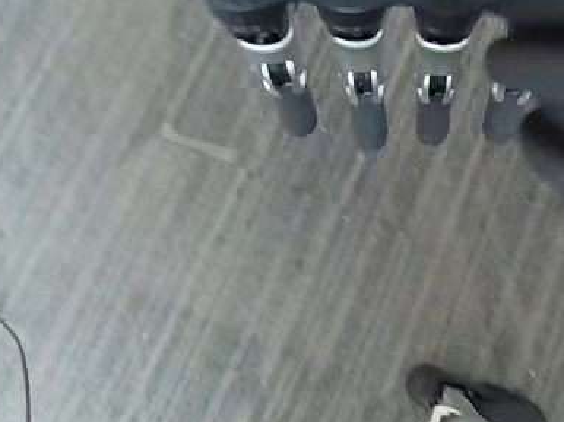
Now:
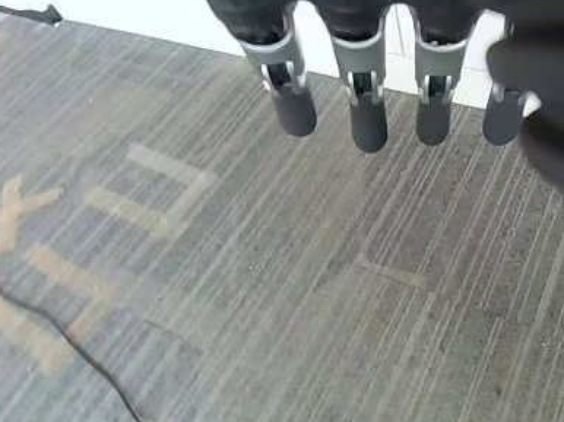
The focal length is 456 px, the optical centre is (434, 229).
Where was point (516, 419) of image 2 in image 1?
[316, 290]
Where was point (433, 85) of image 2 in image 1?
on the gripper
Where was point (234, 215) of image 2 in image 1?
[22, 78]
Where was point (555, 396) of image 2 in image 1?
[355, 268]
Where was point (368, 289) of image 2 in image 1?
[174, 164]
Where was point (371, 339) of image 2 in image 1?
[178, 217]
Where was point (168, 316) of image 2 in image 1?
out of view
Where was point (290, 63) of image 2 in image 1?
on the gripper
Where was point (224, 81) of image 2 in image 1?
out of view
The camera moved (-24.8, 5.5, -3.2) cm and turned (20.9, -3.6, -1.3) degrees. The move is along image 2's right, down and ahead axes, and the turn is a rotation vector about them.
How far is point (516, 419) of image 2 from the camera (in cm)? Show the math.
In image 1: (316, 290)
Lens distortion: small
With the camera's turn undone = (316, 290) rotated by (-20.9, 3.6, 1.3) degrees = (330, 471)
Shift in x = 330 − 516 = -186 px
Pixels from centre = 330 − 434 = -104 px
Depth = (focal length × move right − pixels from centre × move ahead) / shift = (456 × (-24.8) − (-104) × (-3.2)) / (-186) = (-11308.8 − 332.8) / (-186) = -11641.6 / (-186) = 62.6 cm
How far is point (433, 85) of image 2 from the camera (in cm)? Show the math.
In image 1: it moves with the camera, so can't triangulate
Depth ≈ 15.9 cm
